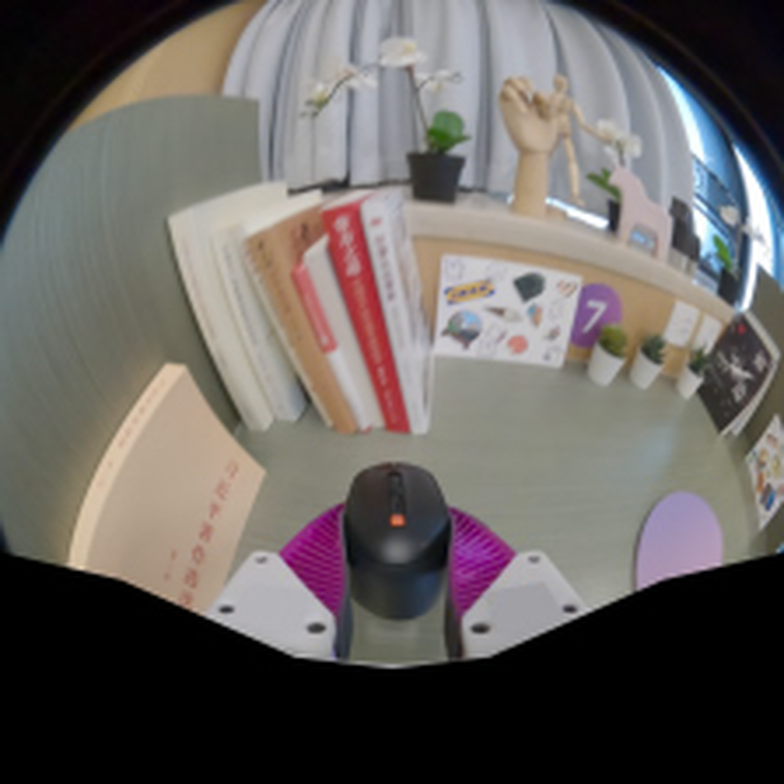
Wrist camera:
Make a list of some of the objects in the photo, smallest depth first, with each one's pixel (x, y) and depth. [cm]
- beige book: [166, 505], 17.4 cm
- white book: [194, 225], 18.7 cm
- beige book: [274, 253], 21.0 cm
- red book: [351, 257], 21.9 cm
- white book: [316, 260], 22.5 cm
- white book: [397, 271], 22.6 cm
- white book: [260, 341], 28.0 cm
- small potted plant: [607, 358], 37.9 cm
- purple round coaster: [600, 306], 38.3 cm
- small potted plant: [645, 369], 38.3 cm
- sticker sheet: [491, 309], 40.8 cm

